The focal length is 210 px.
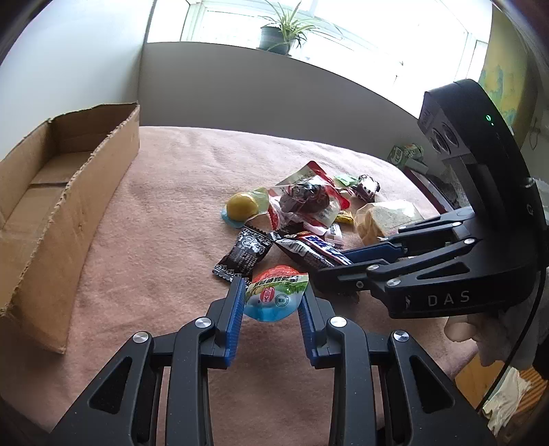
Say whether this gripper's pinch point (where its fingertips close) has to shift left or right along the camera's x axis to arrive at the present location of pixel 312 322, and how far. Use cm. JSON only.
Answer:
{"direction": "right", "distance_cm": 1.7}

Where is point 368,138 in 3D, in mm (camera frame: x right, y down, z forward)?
(422, -387, 786)

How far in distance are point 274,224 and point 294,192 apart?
0.03 meters

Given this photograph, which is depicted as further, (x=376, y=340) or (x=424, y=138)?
(x=424, y=138)

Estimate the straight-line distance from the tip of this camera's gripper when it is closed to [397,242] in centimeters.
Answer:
10.1

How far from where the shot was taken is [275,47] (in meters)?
0.55

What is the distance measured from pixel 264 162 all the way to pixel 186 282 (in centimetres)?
19.0

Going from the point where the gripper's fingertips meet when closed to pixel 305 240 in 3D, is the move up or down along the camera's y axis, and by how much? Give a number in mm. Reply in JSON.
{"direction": "up", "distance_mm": 25}

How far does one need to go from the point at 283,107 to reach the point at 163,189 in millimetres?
632

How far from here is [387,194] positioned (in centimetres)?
31.8

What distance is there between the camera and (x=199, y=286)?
132mm

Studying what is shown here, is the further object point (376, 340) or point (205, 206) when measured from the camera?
point (205, 206)

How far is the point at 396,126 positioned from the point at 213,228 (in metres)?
0.96

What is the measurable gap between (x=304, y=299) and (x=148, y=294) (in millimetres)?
97

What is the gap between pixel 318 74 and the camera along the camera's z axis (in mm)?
584

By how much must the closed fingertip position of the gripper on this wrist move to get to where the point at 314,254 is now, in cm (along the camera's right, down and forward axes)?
(3.2, -1.5, 2.0)

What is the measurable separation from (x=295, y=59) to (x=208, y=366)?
0.79 meters

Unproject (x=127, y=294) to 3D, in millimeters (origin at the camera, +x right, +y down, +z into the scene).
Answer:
(-93, 43, 110)

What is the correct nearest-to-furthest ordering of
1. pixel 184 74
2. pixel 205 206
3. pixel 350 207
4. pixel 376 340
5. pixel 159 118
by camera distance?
pixel 376 340 → pixel 205 206 → pixel 350 207 → pixel 184 74 → pixel 159 118

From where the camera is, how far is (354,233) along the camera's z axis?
0.707ft

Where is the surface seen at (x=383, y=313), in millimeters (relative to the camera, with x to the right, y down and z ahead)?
(96, 72, 150)

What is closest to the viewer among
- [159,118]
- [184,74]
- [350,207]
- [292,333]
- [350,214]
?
[292,333]

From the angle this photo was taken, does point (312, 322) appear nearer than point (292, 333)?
Yes

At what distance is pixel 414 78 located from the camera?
113.4 cm

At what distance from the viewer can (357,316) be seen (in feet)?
0.47

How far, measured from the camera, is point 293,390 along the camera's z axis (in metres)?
0.10

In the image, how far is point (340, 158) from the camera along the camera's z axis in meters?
0.35
